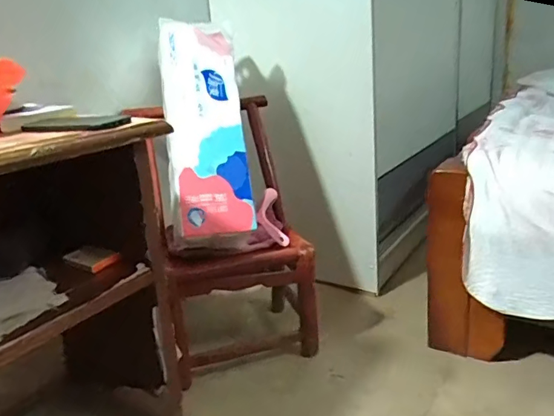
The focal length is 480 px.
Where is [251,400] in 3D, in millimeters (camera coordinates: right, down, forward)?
(-59, 455, 1130)

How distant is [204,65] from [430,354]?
3.034 feet

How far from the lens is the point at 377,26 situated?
110.5 cm

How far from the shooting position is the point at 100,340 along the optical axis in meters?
1.174

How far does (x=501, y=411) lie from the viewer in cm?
102.2

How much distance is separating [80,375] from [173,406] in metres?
0.352

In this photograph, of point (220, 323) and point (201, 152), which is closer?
point (201, 152)

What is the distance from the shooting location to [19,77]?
892mm

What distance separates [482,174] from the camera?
1.045 metres

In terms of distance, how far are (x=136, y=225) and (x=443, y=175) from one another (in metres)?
0.678

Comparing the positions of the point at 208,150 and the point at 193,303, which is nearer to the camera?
the point at 208,150

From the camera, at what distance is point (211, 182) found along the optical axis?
109.9cm

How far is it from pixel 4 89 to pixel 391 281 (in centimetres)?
122.6

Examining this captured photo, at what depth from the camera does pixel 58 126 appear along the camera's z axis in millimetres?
791

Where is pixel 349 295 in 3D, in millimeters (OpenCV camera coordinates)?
(221, 269, 1463)

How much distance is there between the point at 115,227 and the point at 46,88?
0.551 meters

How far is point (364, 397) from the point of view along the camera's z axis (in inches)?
43.72

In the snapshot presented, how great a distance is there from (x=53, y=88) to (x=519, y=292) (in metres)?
1.203

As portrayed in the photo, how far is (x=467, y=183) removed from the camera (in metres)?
1.060

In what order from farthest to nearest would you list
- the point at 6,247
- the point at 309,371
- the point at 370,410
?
the point at 309,371
the point at 370,410
the point at 6,247

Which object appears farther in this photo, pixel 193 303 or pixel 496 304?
pixel 193 303

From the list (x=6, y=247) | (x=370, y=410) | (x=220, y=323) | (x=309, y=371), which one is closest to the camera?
(x=6, y=247)

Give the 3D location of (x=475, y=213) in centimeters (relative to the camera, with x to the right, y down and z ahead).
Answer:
(43.5, 1.1, 104.9)
